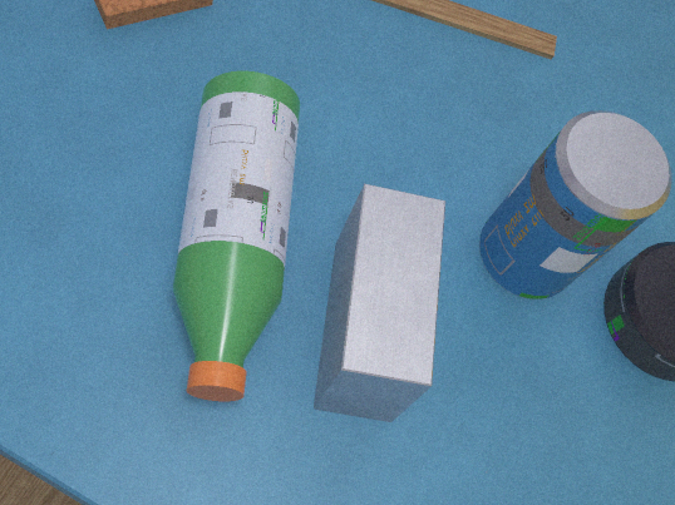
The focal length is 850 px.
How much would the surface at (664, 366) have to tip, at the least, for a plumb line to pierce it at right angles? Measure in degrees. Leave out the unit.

90

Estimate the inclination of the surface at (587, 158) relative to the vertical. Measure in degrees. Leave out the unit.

90

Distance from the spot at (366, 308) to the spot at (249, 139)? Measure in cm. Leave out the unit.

12.2

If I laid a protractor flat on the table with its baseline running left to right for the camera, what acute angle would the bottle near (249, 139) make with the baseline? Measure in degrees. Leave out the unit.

86

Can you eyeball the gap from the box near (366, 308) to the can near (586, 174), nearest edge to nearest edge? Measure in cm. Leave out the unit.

4.8

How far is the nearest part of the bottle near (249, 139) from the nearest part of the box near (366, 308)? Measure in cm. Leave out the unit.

3.0

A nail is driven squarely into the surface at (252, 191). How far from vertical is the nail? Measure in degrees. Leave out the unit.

10

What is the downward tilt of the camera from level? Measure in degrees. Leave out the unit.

63

